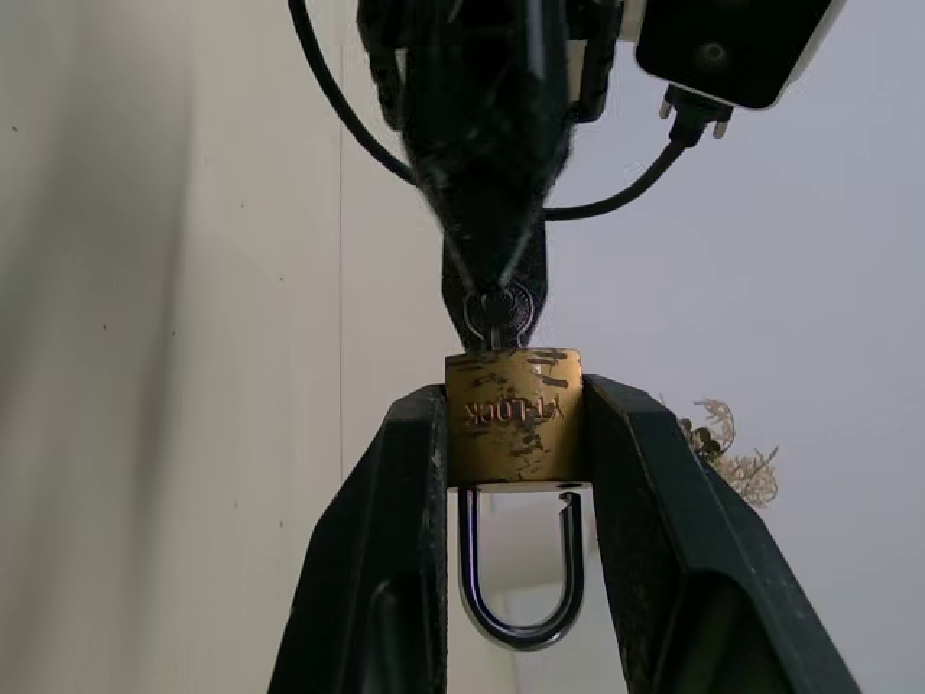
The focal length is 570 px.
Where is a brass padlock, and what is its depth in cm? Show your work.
Pixel: (515, 398)
Edge pixels: (515, 350), (519, 491)
Apparent size = sqrt((519 - 515)^2 + (491 - 350)^2) = 141 px
Physical size ≈ 2.3 cm
Distance = focal length * physical size / apparent size = 570 * 2.3 / 141 = 9.3 cm
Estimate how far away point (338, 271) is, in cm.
40.0
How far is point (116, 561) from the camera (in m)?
0.188
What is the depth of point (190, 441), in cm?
23.5
